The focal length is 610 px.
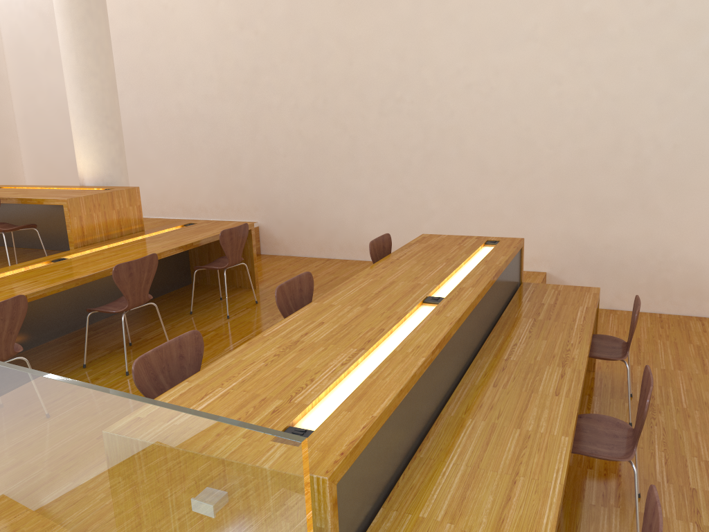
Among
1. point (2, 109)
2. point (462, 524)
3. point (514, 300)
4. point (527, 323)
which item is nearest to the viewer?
point (462, 524)

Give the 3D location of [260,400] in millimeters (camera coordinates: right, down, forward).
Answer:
(-310, 443, 2031)

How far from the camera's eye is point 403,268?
367cm

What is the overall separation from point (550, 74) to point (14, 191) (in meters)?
4.75

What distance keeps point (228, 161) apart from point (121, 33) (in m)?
1.99

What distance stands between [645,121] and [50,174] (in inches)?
279

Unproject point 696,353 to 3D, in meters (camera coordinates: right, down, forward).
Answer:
(2.54, 0.65, 4.56)

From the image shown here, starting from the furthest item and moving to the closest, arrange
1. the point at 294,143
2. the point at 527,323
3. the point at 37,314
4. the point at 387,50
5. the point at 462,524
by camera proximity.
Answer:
1. the point at 294,143
2. the point at 387,50
3. the point at 37,314
4. the point at 527,323
5. the point at 462,524

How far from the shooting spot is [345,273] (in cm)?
601

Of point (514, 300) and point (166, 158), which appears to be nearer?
point (514, 300)

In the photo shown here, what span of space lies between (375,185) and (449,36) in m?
1.57

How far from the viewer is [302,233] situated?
6.76 metres

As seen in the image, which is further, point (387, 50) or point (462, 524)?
point (387, 50)

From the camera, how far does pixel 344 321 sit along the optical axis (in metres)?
2.78

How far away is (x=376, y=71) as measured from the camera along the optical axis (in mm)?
5997

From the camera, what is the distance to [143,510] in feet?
5.86

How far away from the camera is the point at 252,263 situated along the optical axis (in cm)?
554

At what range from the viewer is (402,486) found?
81.0 inches

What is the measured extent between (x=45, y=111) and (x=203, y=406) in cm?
725

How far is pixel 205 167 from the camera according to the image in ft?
23.2

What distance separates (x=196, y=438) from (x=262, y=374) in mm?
637

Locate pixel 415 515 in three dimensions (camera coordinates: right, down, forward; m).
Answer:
(0.19, 0.77, 1.91)

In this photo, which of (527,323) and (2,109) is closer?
(527,323)
